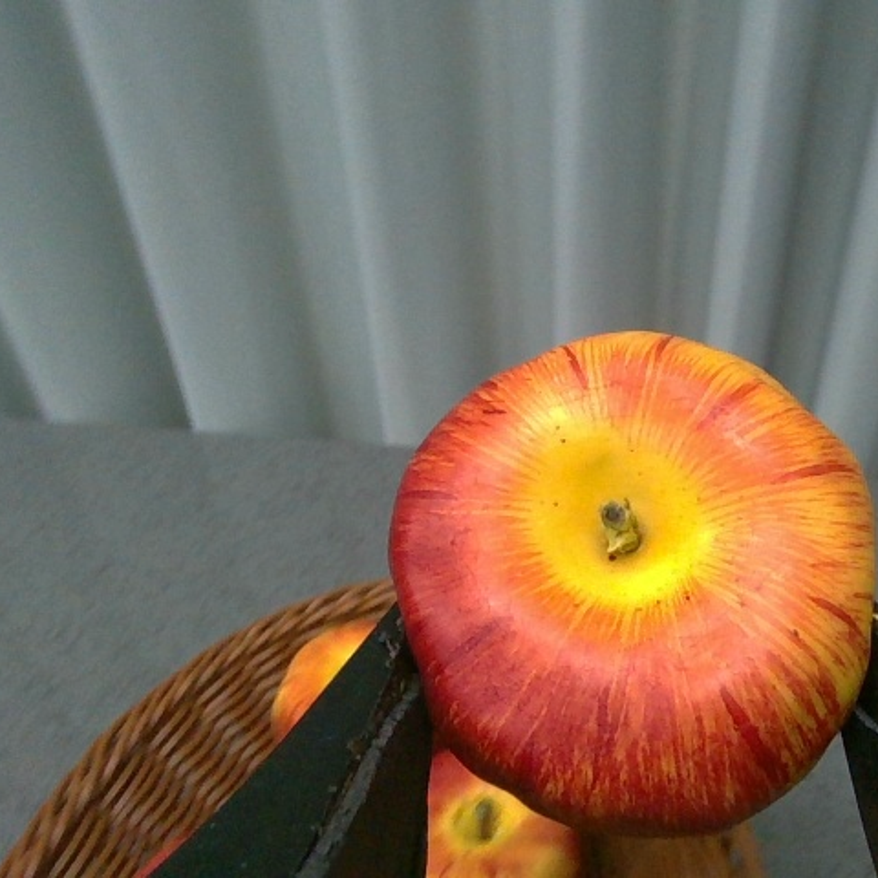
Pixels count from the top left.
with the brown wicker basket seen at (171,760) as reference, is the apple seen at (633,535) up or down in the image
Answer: up
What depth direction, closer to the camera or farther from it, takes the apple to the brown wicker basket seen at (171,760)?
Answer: farther
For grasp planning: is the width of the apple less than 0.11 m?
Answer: Yes
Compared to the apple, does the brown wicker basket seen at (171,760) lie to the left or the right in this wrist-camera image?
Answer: left
